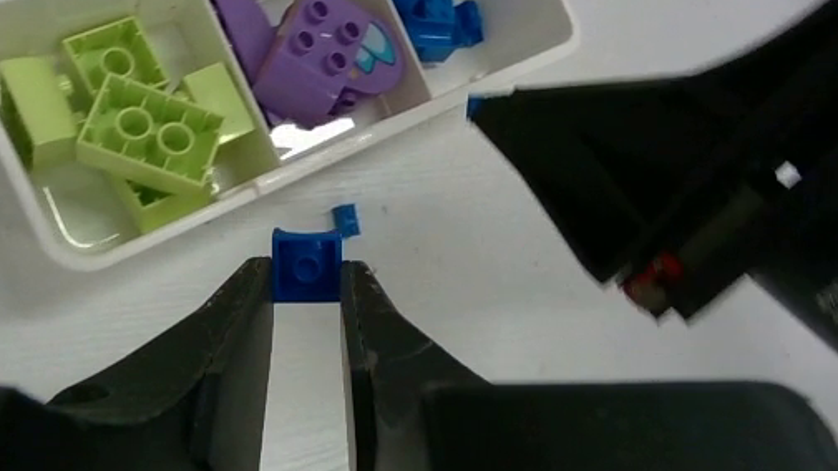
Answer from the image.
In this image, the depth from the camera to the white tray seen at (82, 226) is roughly 26.7 cm.
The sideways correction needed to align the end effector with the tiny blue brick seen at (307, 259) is 0.2 cm to the left.
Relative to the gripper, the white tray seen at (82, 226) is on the left.
